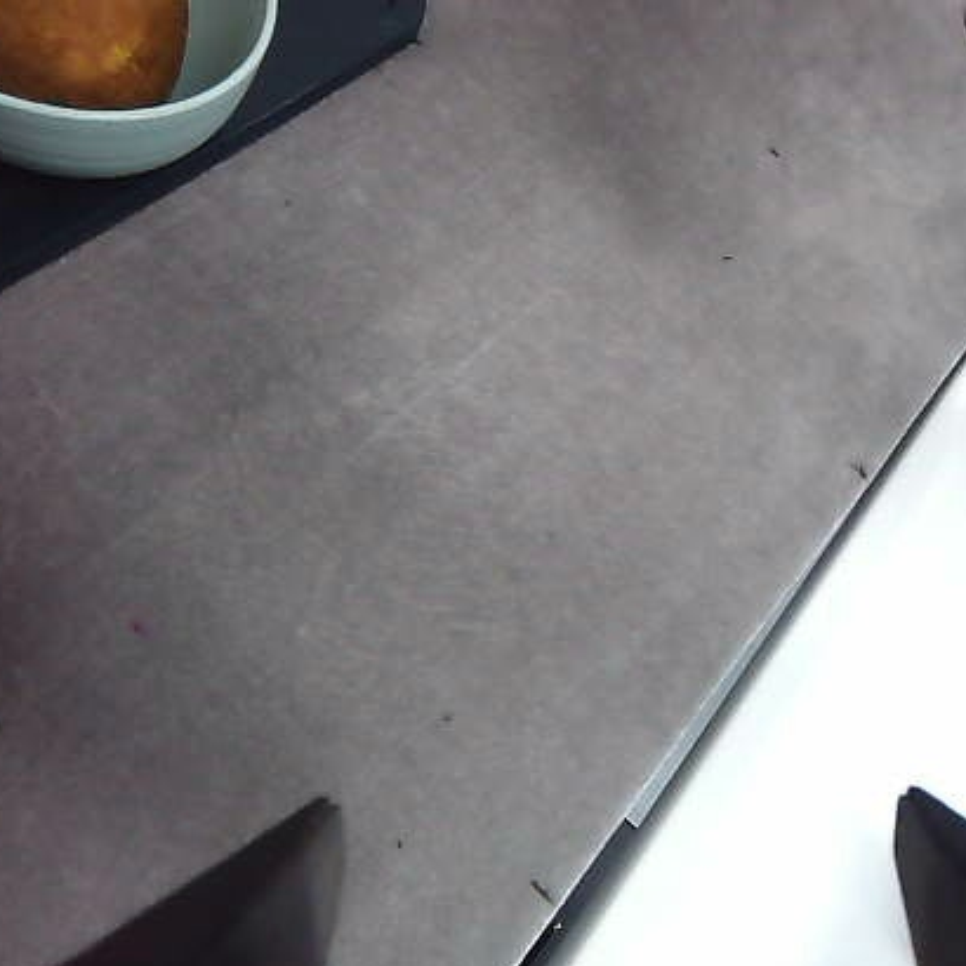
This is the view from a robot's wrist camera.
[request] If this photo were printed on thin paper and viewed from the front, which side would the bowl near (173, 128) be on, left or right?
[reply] Left.
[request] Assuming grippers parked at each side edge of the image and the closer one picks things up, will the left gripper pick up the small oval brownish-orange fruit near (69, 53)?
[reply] Yes.
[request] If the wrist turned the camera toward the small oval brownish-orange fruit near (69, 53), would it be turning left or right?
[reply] Left.
